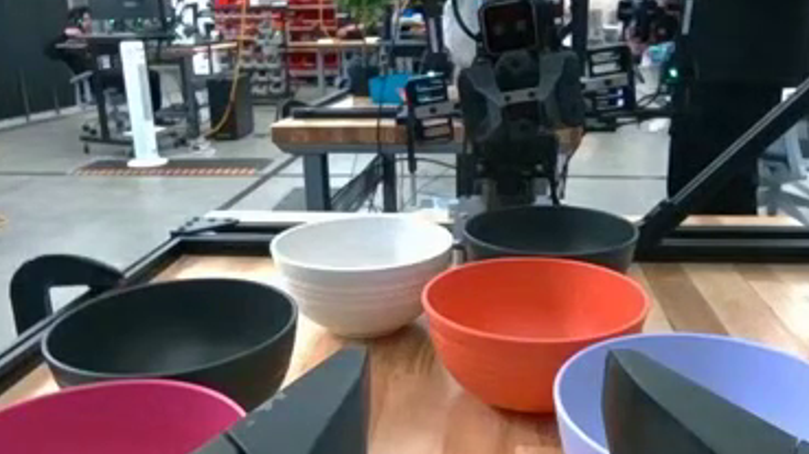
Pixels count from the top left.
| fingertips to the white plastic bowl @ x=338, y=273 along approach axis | 40.2cm |
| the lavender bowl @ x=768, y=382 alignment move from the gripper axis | right by 16.9cm and down by 13.7cm |
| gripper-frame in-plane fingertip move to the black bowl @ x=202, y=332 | left by 17.8cm and down by 16.6cm |
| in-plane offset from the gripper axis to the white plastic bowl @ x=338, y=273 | left by 8.4cm and down by 13.6cm |
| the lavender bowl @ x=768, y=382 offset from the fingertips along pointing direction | 24.1cm |
